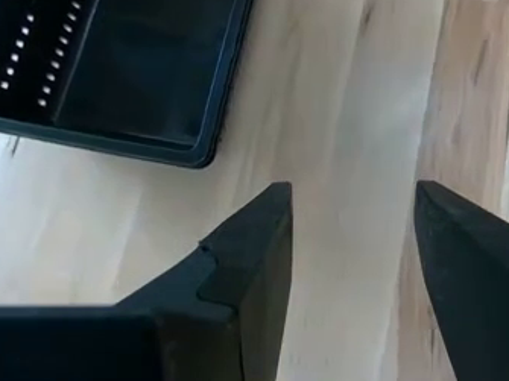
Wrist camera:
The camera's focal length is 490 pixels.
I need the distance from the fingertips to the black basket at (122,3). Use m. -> 0.224
